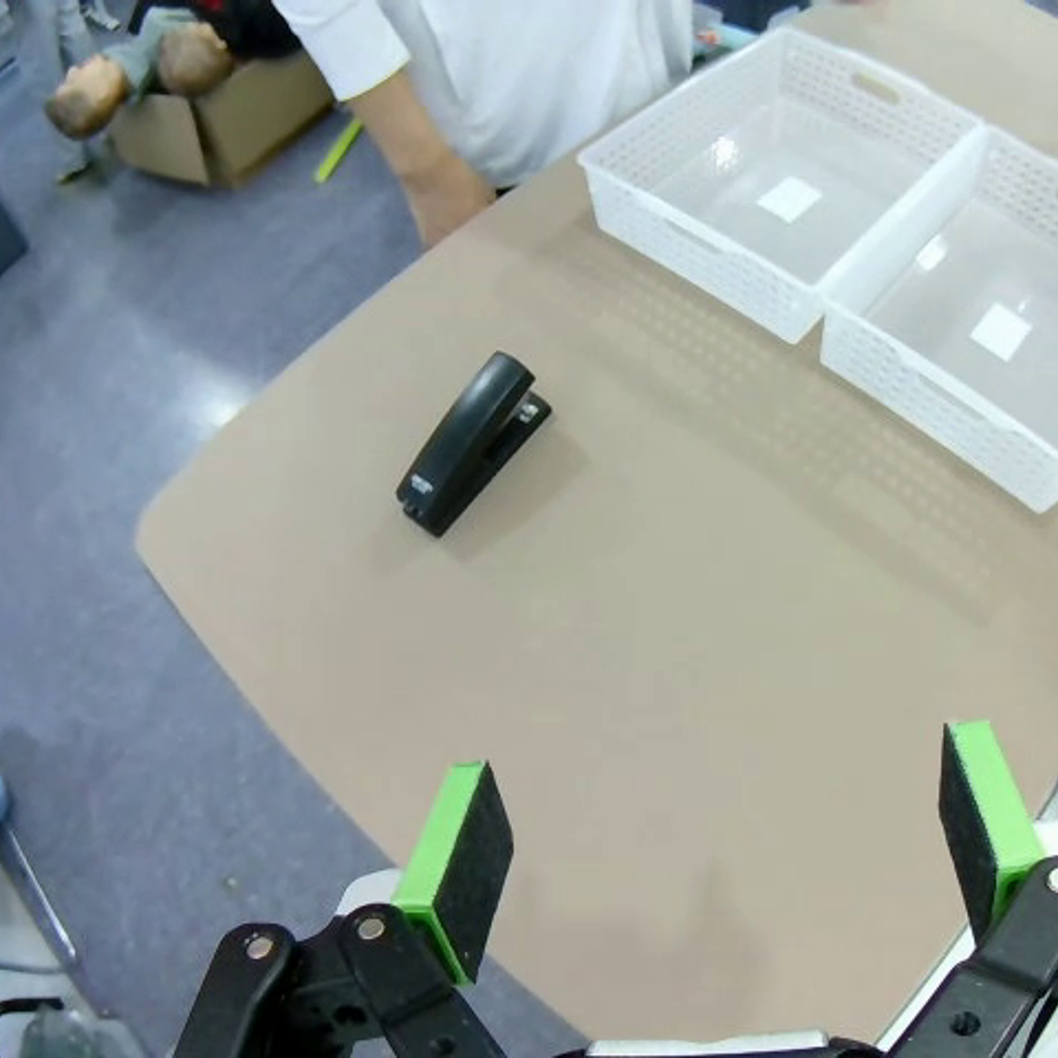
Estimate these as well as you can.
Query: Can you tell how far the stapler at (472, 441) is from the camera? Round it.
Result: Approximately 0.48 meters.
